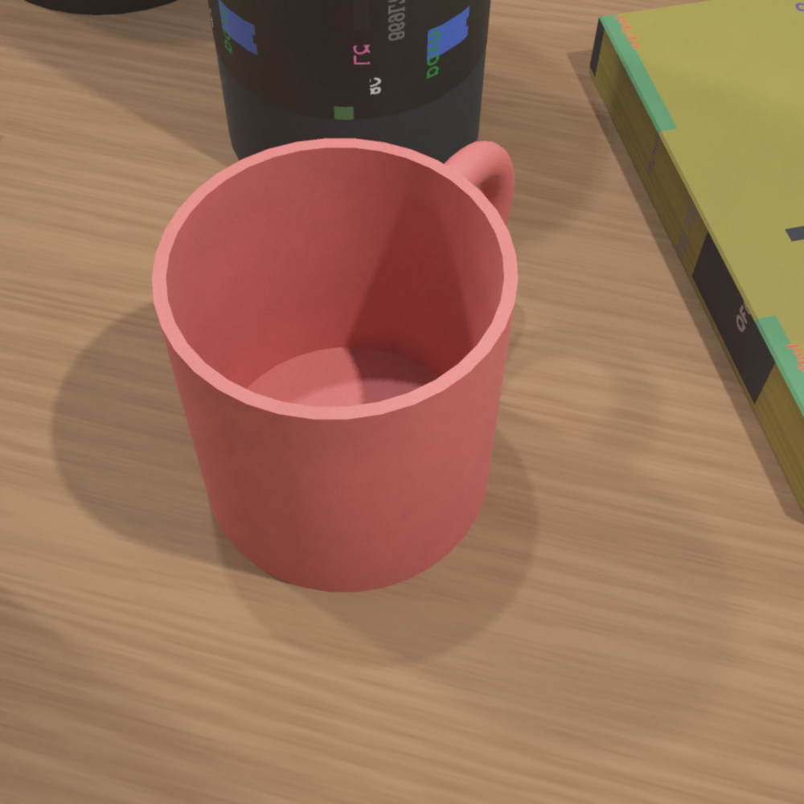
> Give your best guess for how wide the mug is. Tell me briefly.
I'd estimate 73 millimeters.
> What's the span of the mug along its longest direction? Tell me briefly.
close to 115 millimeters
